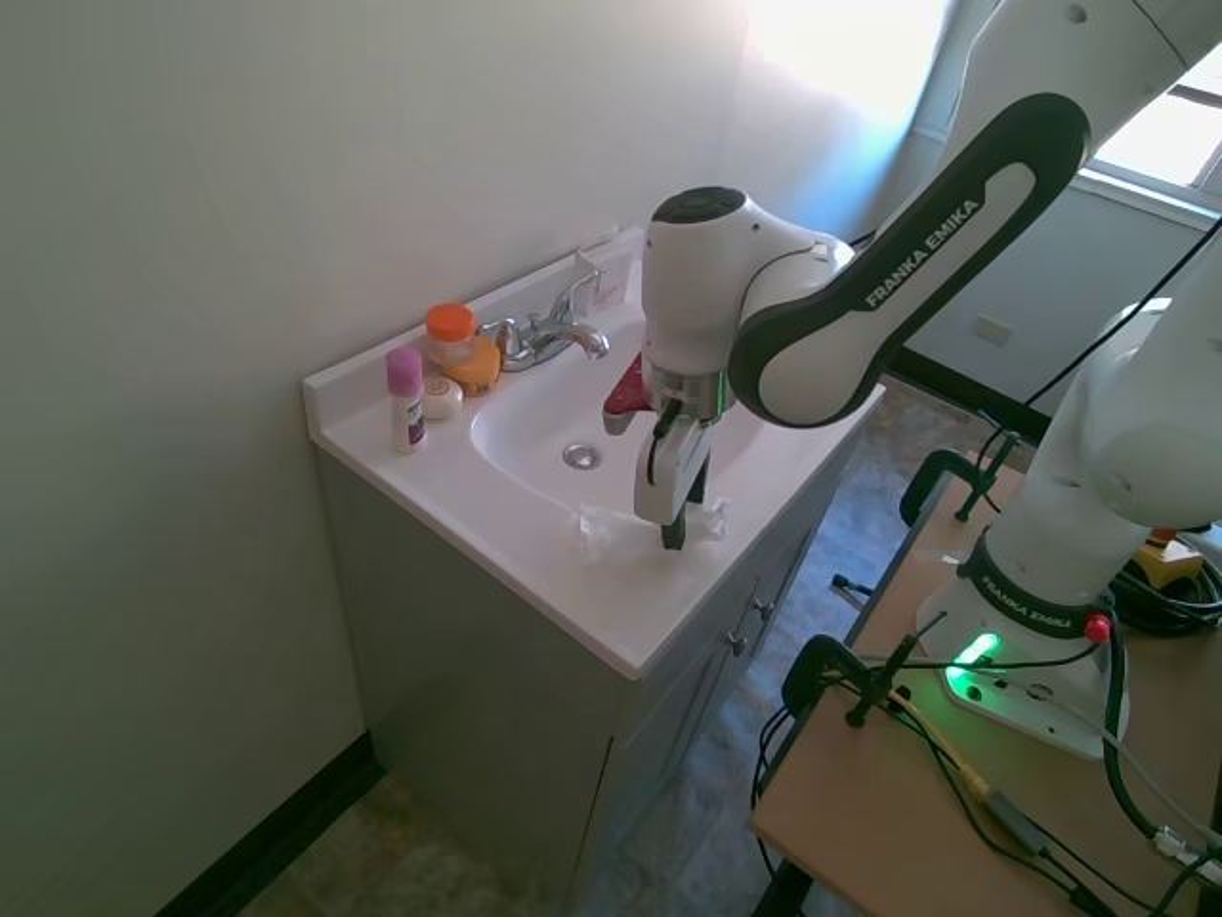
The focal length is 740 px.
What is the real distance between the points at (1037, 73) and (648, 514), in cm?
40.7
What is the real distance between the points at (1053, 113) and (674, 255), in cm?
24.5
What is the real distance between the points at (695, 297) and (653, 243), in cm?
5.1
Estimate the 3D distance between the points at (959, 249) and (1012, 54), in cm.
11.0
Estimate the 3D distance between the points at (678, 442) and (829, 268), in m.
0.181
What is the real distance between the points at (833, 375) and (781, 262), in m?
0.116
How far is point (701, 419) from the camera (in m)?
0.641
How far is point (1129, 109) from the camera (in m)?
0.431
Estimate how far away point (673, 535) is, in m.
0.742
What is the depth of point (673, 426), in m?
0.633
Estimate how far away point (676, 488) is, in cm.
63.5
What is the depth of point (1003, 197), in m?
0.432
